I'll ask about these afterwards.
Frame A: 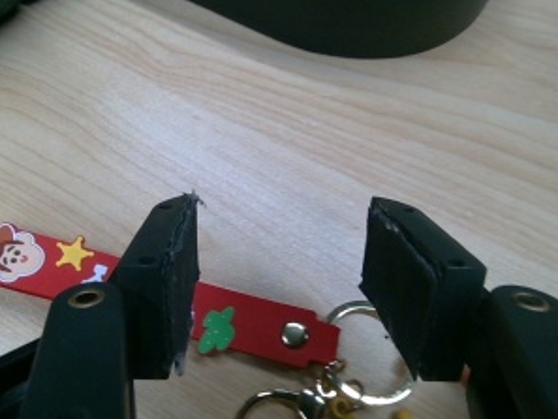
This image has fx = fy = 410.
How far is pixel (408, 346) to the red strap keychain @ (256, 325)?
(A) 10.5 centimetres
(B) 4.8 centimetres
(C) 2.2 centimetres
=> (B) 4.8 centimetres
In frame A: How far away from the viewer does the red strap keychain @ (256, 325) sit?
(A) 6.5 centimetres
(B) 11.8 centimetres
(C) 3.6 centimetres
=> (B) 11.8 centimetres
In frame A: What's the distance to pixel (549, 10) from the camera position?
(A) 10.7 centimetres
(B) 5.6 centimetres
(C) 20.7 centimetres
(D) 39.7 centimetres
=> (C) 20.7 centimetres
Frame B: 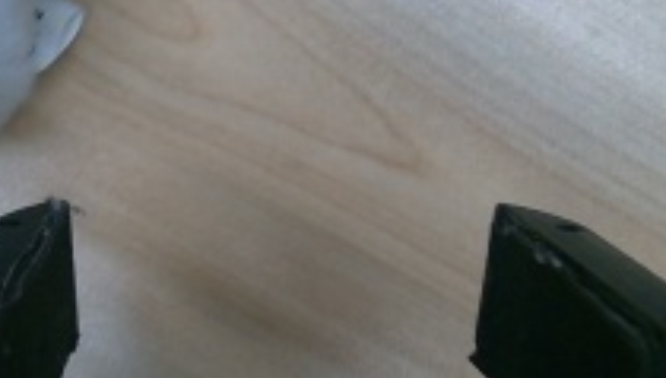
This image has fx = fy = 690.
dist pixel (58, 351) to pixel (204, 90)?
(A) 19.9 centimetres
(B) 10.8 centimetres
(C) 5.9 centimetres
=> (C) 5.9 centimetres
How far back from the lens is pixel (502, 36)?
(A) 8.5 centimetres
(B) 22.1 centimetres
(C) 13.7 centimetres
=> (C) 13.7 centimetres
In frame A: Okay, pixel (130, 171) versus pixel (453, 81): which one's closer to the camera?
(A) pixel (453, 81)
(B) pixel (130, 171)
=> (B) pixel (130, 171)
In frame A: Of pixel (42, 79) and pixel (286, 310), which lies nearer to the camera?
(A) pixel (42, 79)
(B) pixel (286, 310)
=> (B) pixel (286, 310)
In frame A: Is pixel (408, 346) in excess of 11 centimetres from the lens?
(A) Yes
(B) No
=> (B) No
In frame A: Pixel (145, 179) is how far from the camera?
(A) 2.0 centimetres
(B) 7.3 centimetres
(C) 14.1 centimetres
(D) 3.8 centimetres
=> (C) 14.1 centimetres
